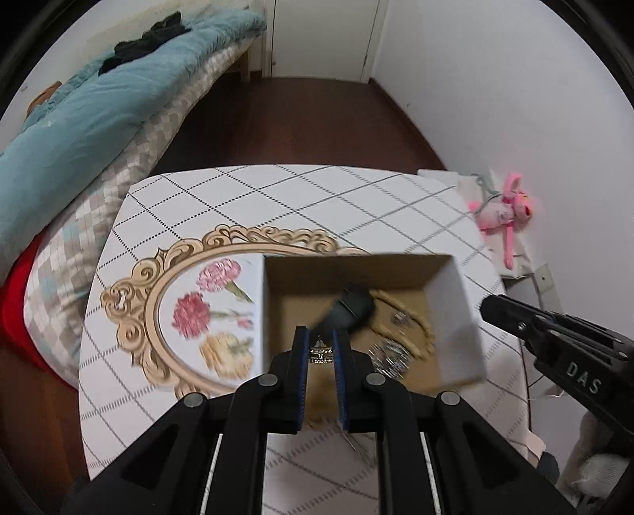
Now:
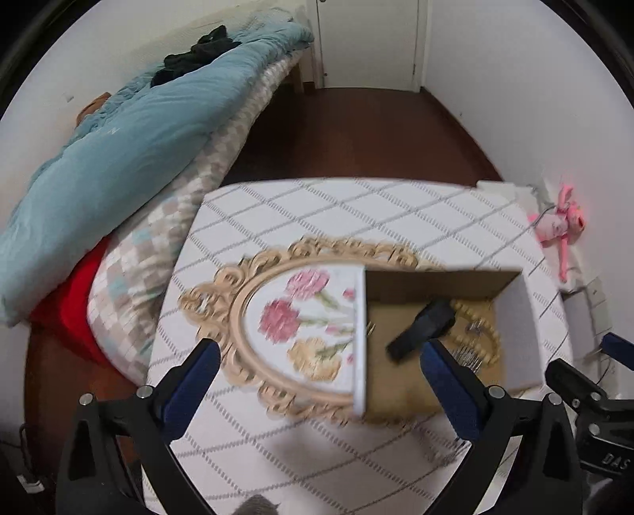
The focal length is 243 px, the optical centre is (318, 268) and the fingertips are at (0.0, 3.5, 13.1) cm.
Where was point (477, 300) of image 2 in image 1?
[406, 287]
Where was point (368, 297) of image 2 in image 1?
[271, 285]
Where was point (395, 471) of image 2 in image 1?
[324, 473]
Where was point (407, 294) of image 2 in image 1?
[318, 281]
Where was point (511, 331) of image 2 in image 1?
[444, 320]
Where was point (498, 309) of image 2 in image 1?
[430, 297]
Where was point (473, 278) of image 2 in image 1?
[394, 262]
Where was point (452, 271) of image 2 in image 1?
[372, 255]
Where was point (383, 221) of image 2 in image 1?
[304, 206]
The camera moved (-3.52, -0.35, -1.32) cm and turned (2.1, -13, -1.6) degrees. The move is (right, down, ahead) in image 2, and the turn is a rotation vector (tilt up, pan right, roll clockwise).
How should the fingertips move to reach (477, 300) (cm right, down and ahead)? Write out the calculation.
Same point in image 1: (406, 287)
Lens distortion: too large to triangulate
Depth by eye ≈ 23.6 cm
Right of the camera ≈ 18.3 cm
Down from the camera ≈ 3.6 cm
From the fingertips = (right, down, depth) − fingertips = (18.3, 3.6, 23.6) − (0.0, 3.5, 13.1) = (18.3, 0.1, 10.5) cm
Would the fingertips close on that exact spot? no
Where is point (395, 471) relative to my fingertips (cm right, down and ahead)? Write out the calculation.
Same point in image 1: (324, 473)
Lens distortion: too large to triangulate
Depth by eye ≈ 16.2 cm
Right of the camera ≈ 7.3 cm
Down from the camera ≈ 19.2 cm
From the fingertips = (right, down, depth) − fingertips = (7.3, 19.2, 16.2) − (0.0, 3.5, 13.1) = (7.3, 15.7, 3.1) cm
Would the fingertips close on that exact spot? no
